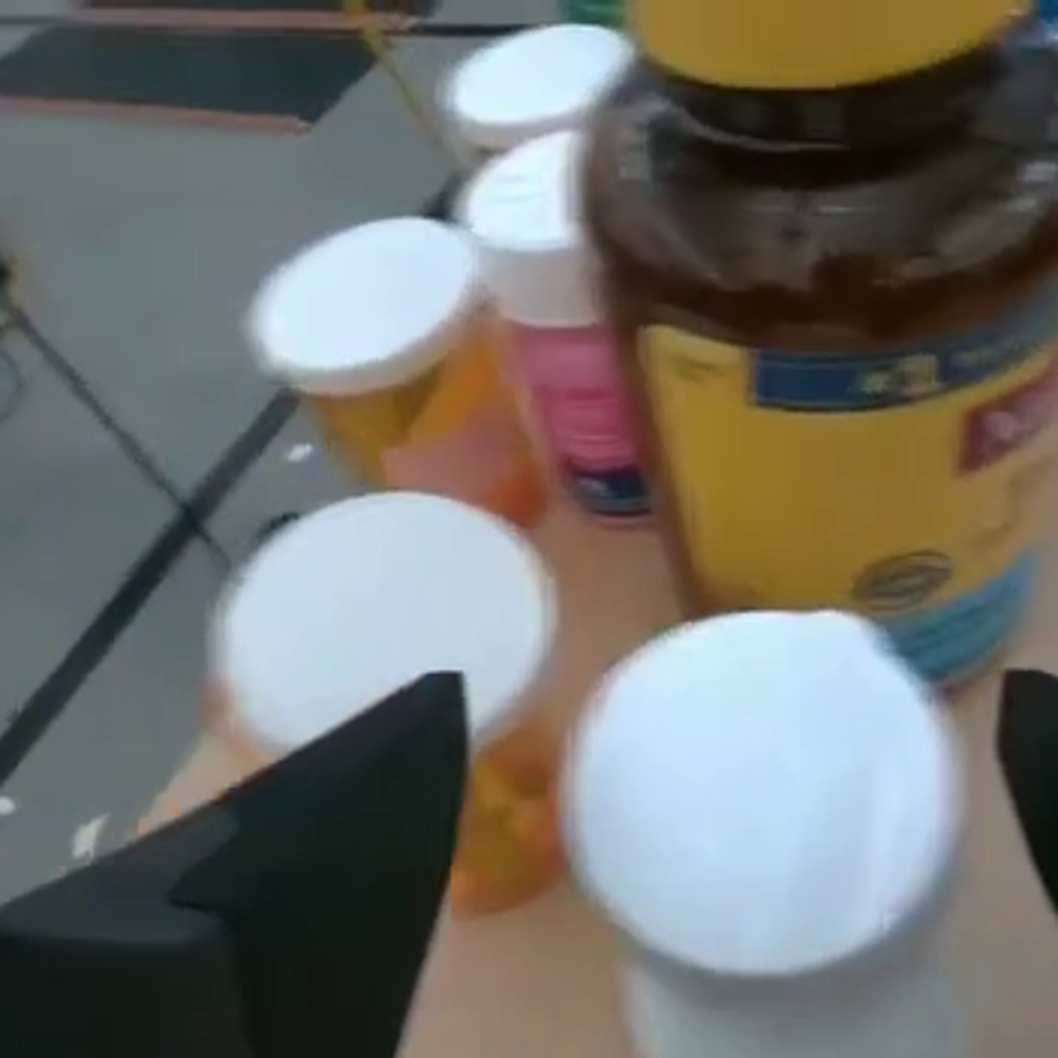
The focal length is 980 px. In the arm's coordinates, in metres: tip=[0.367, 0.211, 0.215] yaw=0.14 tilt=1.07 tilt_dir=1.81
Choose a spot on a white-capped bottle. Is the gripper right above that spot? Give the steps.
White-capped bottle: pixel (755, 798)
Going straight down, the gripper lands at: (741, 720)
Offset right in the picture ≈ 0.001 m
Offset up in the picture ≈ -0.014 m
Picture right, in the arm's axes = (cos(yaw), sin(yaw)) = (cos(0.14), sin(0.14)) = (0.990, 0.140)
Picture up, in the arm's axes = (-sin(yaw), cos(yaw)) = (-0.140, 0.990)
Move = offset right × picture right + offset up × picture up = 0.001 × (0.990, 0.140) + (-0.014) × (-0.140, 0.990) = (0.003, -0.014) m
New position = tip + move = (0.367, 0.211) + (0.003, -0.014) = (0.370, 0.197) m
Distance to move = √(0.003² + (-0.014)²) = 0.014 m
Lined up (within 0.02 m)? 0.014 < 0.02, so yes
